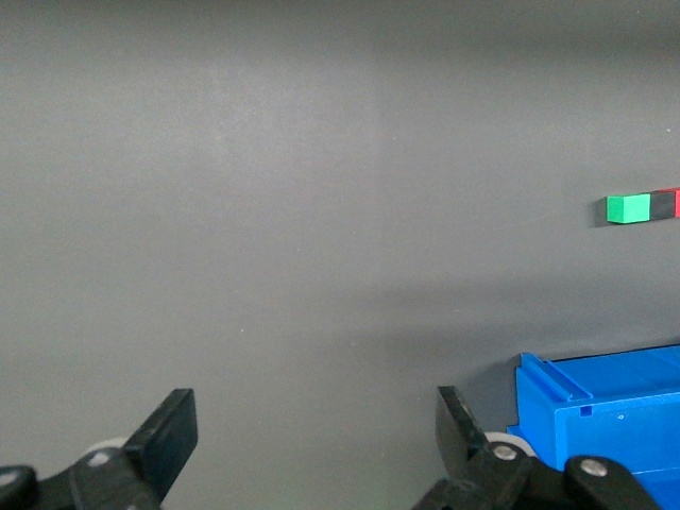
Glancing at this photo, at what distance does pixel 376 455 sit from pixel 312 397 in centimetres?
13.5

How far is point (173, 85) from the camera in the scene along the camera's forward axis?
527 millimetres

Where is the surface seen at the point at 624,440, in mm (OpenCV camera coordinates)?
(426, 274, 619)

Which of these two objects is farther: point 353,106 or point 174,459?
point 353,106

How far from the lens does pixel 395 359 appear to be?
1.960 feet

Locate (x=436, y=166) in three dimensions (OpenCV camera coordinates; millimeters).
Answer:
(124, -125, 551)

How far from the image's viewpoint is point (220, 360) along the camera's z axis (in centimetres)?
59.3

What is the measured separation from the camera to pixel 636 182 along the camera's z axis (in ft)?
1.833

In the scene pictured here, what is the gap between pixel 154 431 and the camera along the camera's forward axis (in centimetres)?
12.0

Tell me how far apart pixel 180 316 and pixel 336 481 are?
34.6 centimetres

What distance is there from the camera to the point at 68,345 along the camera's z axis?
585 millimetres

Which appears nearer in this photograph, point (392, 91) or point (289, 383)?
point (392, 91)

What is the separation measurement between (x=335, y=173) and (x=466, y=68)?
217 mm

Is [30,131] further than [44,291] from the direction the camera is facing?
No

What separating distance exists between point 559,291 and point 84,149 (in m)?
0.679

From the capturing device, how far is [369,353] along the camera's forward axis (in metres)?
0.595

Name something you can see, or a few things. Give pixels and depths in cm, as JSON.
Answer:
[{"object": "green cube", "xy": [626, 207], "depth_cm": 52.9}, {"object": "black cube", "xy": [663, 203], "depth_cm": 53.6}]

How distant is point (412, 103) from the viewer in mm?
536
